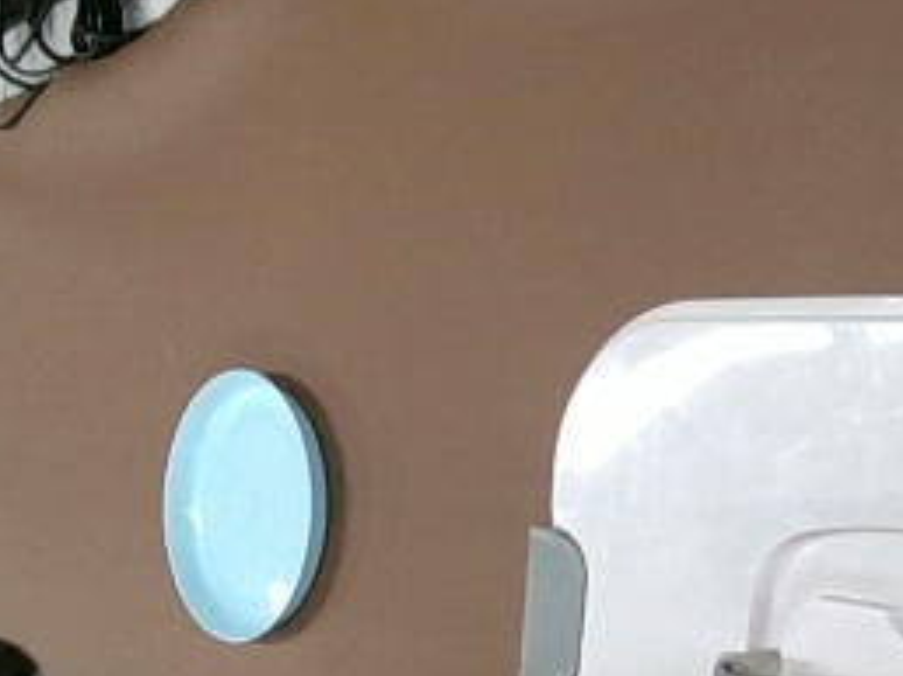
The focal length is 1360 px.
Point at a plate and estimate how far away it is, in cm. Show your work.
Position in the image: (243, 492)
Endpoints: (246, 373), (246, 639)
Span in the image = 639 − 373 = 266 px
True span ≈ 17.9 cm
Depth = focal length × true span / span in the image = 1360 × 17.9 / 266 = 91.5 cm
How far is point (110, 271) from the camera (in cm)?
108.0
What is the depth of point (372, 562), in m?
0.844
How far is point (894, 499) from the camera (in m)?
0.416
